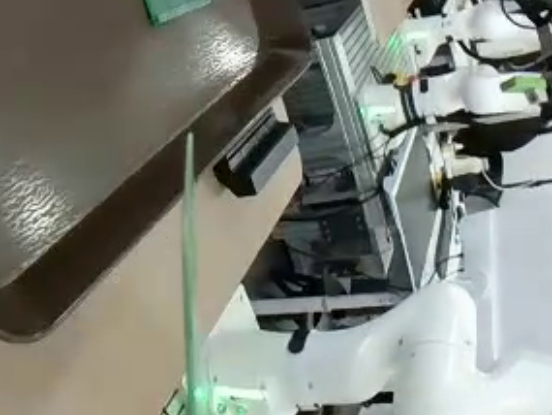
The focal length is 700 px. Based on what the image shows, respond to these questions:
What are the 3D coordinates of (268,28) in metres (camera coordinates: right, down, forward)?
(-0.005, -0.150, 0.572)

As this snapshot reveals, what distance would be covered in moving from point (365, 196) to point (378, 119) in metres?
0.231

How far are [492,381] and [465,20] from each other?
2.216 meters

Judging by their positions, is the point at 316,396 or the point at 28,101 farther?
the point at 316,396

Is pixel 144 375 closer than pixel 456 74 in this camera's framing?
Yes

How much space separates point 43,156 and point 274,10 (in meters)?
0.277

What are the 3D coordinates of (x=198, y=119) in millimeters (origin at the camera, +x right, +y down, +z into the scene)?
(-54, -62, 485)

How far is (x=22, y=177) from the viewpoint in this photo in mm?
348

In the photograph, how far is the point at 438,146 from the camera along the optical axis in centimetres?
277.4

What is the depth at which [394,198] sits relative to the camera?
77.76 inches

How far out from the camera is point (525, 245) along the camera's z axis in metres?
2.331

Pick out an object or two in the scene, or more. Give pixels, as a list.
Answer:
- board [192, 274]

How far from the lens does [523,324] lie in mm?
2092

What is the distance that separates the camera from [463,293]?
996 millimetres

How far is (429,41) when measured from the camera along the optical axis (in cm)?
270.4

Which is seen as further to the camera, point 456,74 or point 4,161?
point 456,74

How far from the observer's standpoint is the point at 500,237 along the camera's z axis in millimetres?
2405

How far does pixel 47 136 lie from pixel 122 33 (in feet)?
0.325
